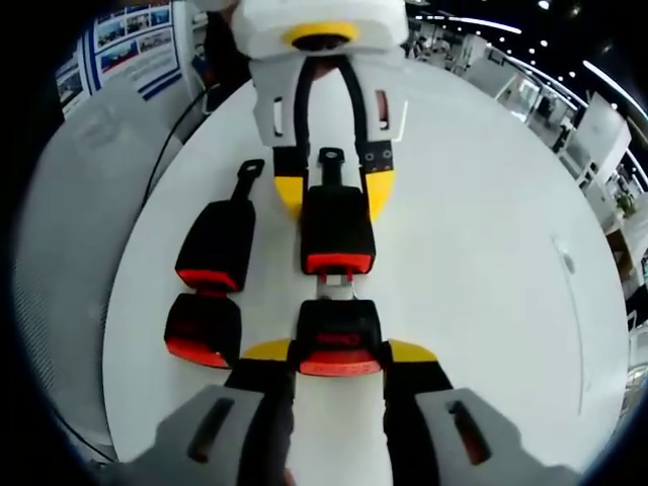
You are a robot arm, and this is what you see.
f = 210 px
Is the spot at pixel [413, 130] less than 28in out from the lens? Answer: Yes
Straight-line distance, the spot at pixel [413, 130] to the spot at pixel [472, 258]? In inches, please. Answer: Estimated: 9.3in.
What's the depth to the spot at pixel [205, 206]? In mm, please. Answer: The depth is 192mm.
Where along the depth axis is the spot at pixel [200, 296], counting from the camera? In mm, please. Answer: I'd say 124mm.
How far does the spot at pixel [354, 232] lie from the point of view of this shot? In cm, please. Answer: Close to 14.3cm.
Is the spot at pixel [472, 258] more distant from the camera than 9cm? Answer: Yes
